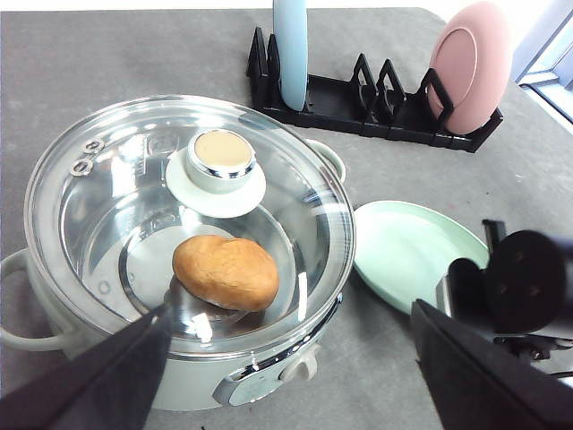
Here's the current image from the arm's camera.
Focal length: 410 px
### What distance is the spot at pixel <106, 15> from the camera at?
Around 0.664 m.

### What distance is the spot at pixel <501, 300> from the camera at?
Around 0.273 m.

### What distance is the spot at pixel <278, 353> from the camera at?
Around 0.277 m.

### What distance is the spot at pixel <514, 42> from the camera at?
Around 0.573 m.

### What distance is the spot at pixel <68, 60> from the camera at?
Around 0.574 m.

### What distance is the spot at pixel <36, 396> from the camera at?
Around 0.076 m.

